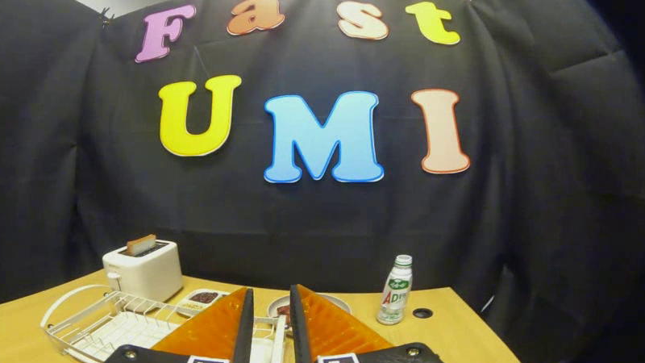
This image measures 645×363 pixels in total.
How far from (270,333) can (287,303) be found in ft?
0.492

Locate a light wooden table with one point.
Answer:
[6, 352]

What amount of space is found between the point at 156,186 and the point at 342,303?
715 millimetres

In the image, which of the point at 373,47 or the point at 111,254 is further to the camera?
the point at 373,47

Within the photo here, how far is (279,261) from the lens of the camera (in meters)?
0.755

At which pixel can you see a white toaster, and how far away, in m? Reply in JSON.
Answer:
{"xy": [144, 269], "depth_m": 0.472}

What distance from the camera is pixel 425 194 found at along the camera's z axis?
2.504 feet

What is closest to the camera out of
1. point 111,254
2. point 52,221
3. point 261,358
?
point 261,358

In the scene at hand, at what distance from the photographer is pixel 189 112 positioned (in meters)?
0.768

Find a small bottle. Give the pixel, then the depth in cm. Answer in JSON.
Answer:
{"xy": [395, 290], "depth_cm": 52.2}

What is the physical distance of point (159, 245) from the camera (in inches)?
23.27

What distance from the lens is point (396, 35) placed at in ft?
2.590

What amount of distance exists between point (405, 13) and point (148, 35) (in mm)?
1042

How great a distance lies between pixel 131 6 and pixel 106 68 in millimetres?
412

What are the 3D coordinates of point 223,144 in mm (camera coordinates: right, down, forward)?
(-300, -132, 766)

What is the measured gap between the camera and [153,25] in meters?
0.751

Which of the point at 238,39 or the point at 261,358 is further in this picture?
the point at 238,39

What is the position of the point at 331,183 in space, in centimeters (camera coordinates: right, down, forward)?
(2.8, 0.7, 76.4)

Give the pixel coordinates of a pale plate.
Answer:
[334, 300]

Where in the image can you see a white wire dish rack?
[110, 327]

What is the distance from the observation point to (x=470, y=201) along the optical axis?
761mm

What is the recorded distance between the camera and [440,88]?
0.779 m
